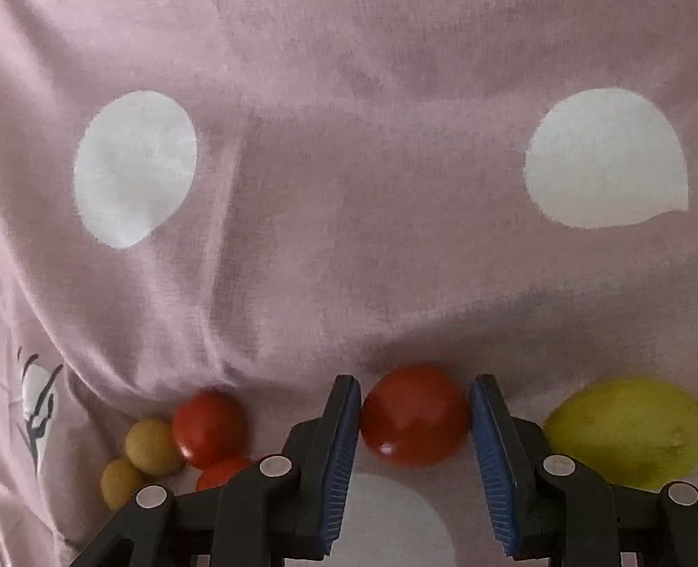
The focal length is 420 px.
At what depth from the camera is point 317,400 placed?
143mm

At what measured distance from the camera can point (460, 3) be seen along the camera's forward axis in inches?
4.38

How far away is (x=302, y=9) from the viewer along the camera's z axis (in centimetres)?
12.4

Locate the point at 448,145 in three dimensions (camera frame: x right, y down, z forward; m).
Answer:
(0.037, -0.052, 0.151)

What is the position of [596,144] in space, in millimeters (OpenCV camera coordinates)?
(90, -52, 131)

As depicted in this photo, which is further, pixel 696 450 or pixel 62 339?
pixel 62 339

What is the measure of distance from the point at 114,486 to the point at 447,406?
14.7 centimetres

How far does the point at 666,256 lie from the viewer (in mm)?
95

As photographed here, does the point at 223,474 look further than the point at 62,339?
No

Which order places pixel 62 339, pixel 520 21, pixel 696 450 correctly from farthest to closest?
pixel 62 339, pixel 520 21, pixel 696 450

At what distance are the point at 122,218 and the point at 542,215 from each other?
6.67 inches

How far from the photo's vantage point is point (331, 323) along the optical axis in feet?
0.42

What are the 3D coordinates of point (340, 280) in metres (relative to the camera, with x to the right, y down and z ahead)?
(-0.003, -0.001, 0.134)

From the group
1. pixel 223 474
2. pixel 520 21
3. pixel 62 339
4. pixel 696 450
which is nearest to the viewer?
pixel 696 450

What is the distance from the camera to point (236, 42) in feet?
0.46

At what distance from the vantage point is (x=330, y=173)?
0.15 m

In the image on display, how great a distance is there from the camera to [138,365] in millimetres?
156

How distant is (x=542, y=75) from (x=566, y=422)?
0.12 meters

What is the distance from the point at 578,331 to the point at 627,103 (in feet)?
0.30

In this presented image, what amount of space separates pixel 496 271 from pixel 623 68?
91 mm

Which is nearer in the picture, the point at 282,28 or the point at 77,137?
the point at 282,28

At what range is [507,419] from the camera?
92mm

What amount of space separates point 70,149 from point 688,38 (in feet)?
0.86
